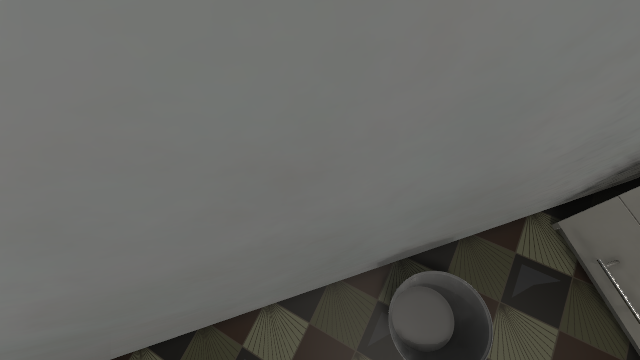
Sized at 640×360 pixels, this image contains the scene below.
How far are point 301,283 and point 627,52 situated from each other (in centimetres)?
76.0

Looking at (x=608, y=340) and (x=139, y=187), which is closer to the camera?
(x=139, y=187)

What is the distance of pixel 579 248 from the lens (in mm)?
923

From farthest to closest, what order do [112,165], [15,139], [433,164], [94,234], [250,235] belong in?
[250,235], [433,164], [94,234], [112,165], [15,139]

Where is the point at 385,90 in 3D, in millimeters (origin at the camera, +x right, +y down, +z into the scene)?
(37, -51, 178)

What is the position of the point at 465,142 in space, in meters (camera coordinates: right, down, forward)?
(0.134, -0.035, 0.288)

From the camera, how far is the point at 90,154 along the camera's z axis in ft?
0.498

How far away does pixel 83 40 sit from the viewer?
10.3 cm

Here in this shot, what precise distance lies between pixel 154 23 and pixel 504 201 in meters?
0.707

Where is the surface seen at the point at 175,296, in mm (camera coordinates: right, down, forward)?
(-231, 186, 498)

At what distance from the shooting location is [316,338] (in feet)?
3.359

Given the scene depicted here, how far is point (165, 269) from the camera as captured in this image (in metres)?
0.354

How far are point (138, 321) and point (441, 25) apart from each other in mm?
695

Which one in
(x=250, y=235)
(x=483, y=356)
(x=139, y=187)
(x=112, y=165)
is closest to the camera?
(x=112, y=165)

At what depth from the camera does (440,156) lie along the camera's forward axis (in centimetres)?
30.0

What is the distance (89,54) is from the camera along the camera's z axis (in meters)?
0.108

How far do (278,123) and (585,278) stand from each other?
1214 mm

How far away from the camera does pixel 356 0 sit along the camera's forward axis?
121 mm

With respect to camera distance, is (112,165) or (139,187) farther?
(139,187)

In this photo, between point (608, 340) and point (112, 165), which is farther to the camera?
point (608, 340)

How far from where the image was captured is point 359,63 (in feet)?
0.500

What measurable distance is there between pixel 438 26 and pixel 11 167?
8.19 inches

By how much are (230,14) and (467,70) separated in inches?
5.56
